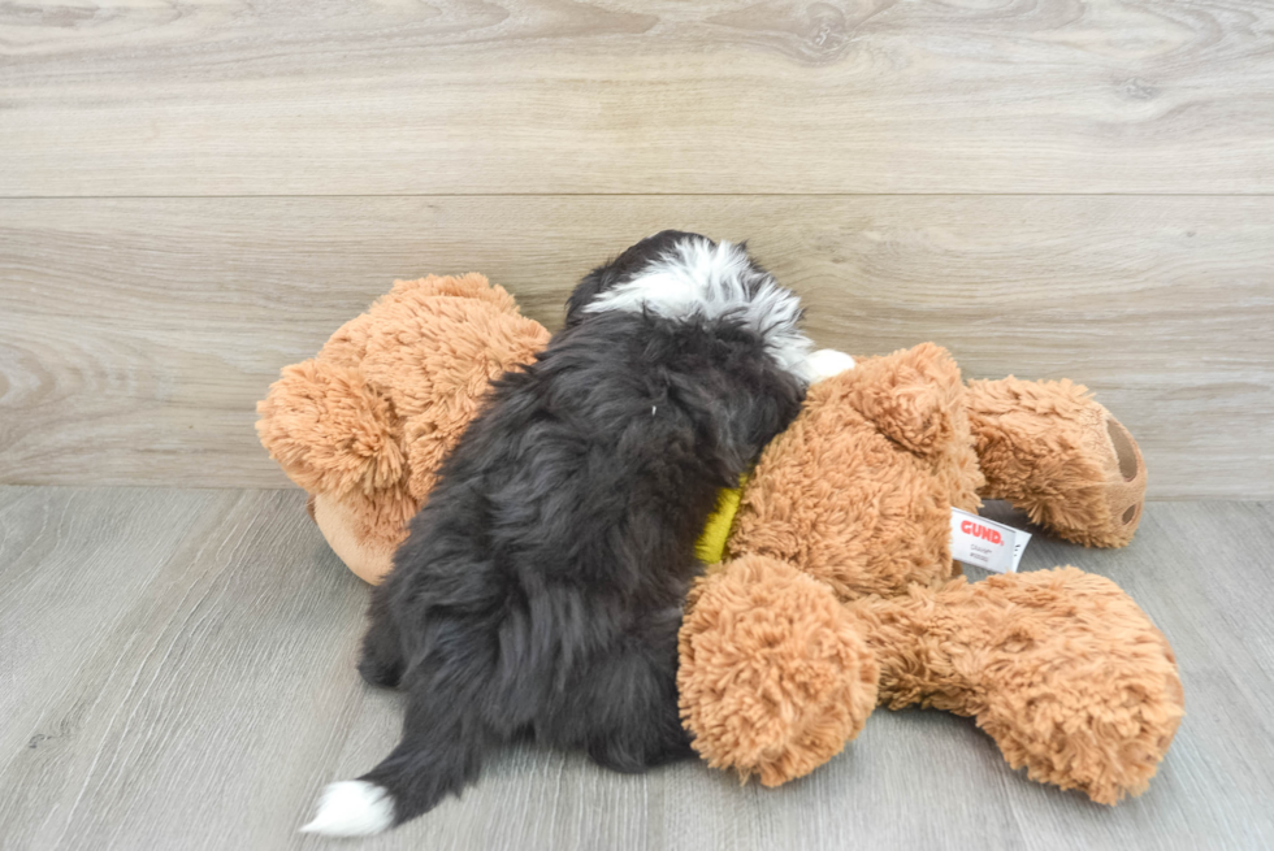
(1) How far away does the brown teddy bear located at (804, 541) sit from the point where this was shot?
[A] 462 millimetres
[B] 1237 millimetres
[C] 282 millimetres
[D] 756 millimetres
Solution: A
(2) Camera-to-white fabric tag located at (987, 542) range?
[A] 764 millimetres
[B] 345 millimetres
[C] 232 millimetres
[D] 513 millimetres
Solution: D
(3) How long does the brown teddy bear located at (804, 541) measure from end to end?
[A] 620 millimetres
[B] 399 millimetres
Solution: B
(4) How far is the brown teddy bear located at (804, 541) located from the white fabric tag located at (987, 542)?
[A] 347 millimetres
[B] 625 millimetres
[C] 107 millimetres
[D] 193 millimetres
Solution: C
